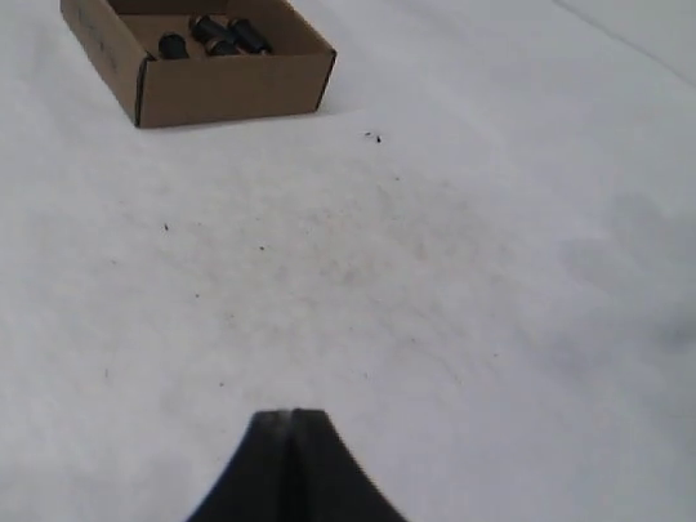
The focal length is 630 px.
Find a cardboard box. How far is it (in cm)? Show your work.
Pixel: (201, 89)
Opposite edges: (93, 63), (333, 63)
Size in the image = 333 − 93 = 240 px
Physical size ≈ 16.8 cm
Distance = focal length × physical size / size in the image = 630 × 16.8 / 240 = 44.1 cm
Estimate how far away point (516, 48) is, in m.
0.68
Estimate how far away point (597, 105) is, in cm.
63.7
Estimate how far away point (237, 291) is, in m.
0.33
